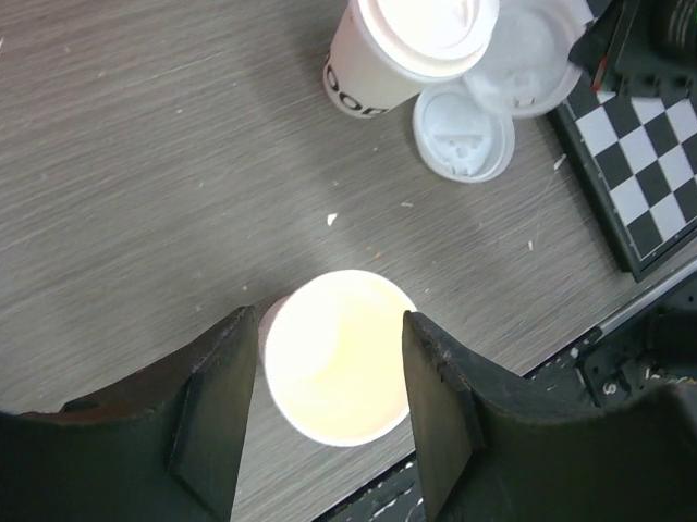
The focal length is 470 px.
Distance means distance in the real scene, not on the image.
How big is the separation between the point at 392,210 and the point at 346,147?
6.1 centimetres

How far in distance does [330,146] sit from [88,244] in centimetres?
18.3

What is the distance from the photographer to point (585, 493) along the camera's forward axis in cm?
4.8

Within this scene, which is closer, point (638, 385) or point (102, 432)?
point (102, 432)

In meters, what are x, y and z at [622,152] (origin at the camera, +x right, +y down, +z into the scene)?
(0.251, -0.100, 0.437)

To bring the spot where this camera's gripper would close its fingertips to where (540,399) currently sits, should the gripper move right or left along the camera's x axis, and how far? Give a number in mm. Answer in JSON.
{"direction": "right", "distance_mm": 39}

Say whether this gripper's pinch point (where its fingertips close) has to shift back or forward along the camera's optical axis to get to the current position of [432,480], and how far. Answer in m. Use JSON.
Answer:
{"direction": "back", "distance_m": 0.046}

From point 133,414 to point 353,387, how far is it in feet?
0.69

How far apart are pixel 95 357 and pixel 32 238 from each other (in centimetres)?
8.5

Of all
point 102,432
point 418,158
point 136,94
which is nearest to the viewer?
point 102,432

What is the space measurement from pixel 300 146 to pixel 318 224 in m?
0.06

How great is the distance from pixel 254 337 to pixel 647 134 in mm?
460

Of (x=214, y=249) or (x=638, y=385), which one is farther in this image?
(x=638, y=385)

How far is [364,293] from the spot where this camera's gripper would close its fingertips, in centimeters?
10.5

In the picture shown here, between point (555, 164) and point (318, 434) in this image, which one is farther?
point (555, 164)

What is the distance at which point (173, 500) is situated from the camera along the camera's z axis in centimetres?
7.2

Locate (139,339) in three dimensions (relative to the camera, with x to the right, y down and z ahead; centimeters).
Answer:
(-13.8, 5.2, 30.6)

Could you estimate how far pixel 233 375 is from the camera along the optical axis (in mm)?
113

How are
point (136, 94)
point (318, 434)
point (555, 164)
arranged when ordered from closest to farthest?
point (318, 434)
point (136, 94)
point (555, 164)

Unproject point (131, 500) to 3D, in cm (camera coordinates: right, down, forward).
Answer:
(-2.8, 3.1, 5.9)

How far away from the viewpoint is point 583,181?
17.07 inches

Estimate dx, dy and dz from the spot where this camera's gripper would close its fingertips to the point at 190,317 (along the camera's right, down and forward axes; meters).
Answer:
(-0.102, 0.020, 0.169)

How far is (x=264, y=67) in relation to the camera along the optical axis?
0.35 m

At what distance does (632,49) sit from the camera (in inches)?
10.45

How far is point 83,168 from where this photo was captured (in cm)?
30.2

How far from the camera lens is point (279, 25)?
35.4 centimetres

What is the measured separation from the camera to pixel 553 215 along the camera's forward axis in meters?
0.43
